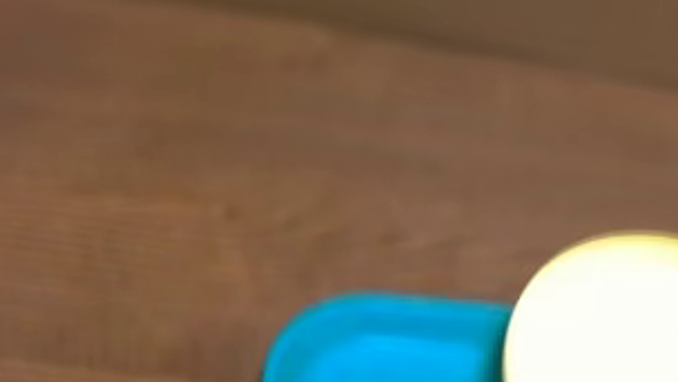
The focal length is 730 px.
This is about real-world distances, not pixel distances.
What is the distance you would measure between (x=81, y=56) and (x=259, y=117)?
0.14m

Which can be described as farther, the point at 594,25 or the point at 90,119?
the point at 594,25

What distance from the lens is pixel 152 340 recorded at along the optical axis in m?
0.34

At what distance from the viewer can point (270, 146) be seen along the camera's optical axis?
0.47 metres

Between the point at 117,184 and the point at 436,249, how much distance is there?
183mm

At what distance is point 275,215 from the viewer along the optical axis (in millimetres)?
421

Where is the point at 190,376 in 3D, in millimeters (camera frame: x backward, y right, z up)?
(-329, -63, -81)

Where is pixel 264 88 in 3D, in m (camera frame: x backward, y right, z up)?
(-0.530, -0.051, 0.072)

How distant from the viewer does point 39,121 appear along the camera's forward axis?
1.541 feet

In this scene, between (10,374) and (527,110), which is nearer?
(10,374)

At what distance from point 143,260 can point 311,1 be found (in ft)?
1.03

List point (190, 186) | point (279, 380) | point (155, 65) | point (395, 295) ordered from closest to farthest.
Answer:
point (279, 380)
point (395, 295)
point (190, 186)
point (155, 65)

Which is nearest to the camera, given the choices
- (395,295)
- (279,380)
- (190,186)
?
(279,380)

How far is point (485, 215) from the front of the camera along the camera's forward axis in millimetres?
439

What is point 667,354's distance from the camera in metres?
0.34

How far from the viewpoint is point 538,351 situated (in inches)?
12.54

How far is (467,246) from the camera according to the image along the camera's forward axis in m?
0.41

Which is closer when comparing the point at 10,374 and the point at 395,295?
the point at 10,374

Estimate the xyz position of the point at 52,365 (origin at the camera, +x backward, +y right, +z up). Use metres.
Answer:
(-0.330, -0.121, -0.075)

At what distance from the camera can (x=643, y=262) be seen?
359 mm

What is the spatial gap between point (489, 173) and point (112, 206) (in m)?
0.23

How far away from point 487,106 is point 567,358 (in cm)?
26.1

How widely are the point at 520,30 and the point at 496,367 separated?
0.35 m
